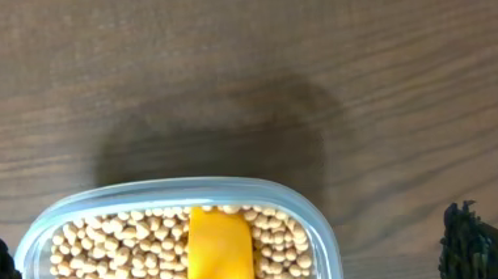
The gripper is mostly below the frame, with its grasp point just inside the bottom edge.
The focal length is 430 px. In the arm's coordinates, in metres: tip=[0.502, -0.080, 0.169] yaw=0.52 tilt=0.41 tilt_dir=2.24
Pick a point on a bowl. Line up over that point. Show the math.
Bowl: pixel (186, 191)
Where the gripper would land: (229, 179)
Offset right in the picture ≈ -0.020 m
Offset up in the picture ≈ -0.006 m
Picture right, in the arm's axes = (cos(yaw), sin(yaw)) = (cos(0.52), sin(0.52)) = (0.868, 0.497)
Picture up, in the arm's axes = (-sin(yaw), cos(yaw)) = (-0.497, 0.868)
Move = offset right · picture right + offset up · picture up = -0.020 · (0.868, 0.497) + (-0.006) · (-0.497, 0.868) = (-0.014, -0.015) m
Goal = tip + move = (0.502, -0.080) + (-0.014, -0.015) = (0.488, -0.095) m
Length of the move = √((-0.014)² + (-0.015)²) = 0.021 m
Already lined up (within 0.02 m)? 0.021 ≥ 0.02, so no
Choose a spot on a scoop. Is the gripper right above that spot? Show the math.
Scoop: pixel (222, 274)
Where the gripper would land: (229, 179)
Offset right in the picture ≈ -0.003 m
Offset up in the picture ≈ -0.046 m
Picture right, in the arm's axes = (cos(yaw), sin(yaw)) = (cos(0.52), sin(0.52)) = (0.868, 0.497)
Picture up, in the arm's axes = (-sin(yaw), cos(yaw)) = (-0.497, 0.868)
Move = offset right · picture right + offset up · picture up = -0.003 · (0.868, 0.497) + (-0.046) · (-0.497, 0.868) = (0.020, -0.041) m
Goal = tip + move = (0.502, -0.080) + (0.020, -0.041) = (0.522, -0.121) m
Length of the move = √(0.020² + (-0.041)²) = 0.046 m
Lined up (within 0.02 m)? 0.046 ≥ 0.02, so no
